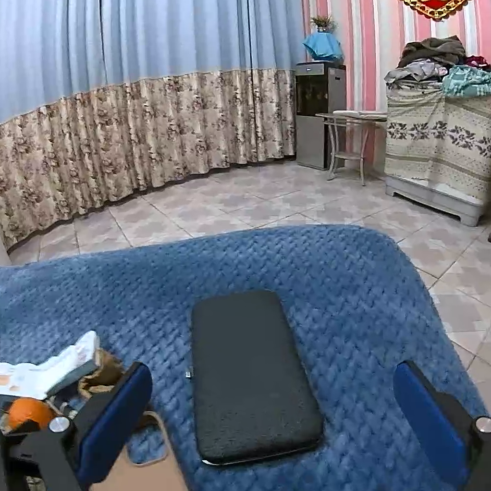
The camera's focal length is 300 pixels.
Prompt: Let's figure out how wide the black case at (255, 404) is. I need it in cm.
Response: roughly 8.0 cm

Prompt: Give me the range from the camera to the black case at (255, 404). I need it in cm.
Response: It's 18.0 cm away.

